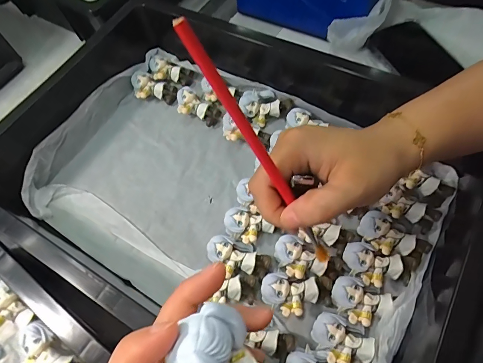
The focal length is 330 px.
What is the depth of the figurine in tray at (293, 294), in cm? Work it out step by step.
Edges: (260, 292), (319, 292)
Physical span across the line of sight ≈ 5.3 cm
Span in pixels = 319 − 260 = 59 px
Distance from the camera = focal length × physical span ÷ span in pixels = 330 × 5.3 ÷ 59 = 29.6 cm
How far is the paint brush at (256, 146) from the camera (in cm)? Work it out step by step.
Edges: (175, 18), (327, 261)
Physical span across the line of sight ≈ 15.8 cm
Span in pixels = √((327 − 175)² + (261 − 18)²) = 287 px
Distance from the camera = focal length × physical span ÷ span in pixels = 330 × 15.8 ÷ 287 = 18.2 cm
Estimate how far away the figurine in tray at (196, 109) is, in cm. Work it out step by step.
Edges: (177, 93), (218, 120)
Physical span across the line of sight ≈ 6.3 cm
Span in pixels = √((218 − 177)² + (120 − 93)²) = 49 px
Distance from the camera = focal length × physical span ÷ span in pixels = 330 × 6.3 ÷ 49 = 42.4 cm
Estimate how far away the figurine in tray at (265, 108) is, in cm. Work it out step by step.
Edges: (238, 104), (293, 104)
Physical span across the line of sight ≈ 6.8 cm
Span in pixels = 293 − 238 = 55 px
Distance from the camera = focal length × physical span ÷ span in pixels = 330 × 6.8 ÷ 55 = 40.8 cm
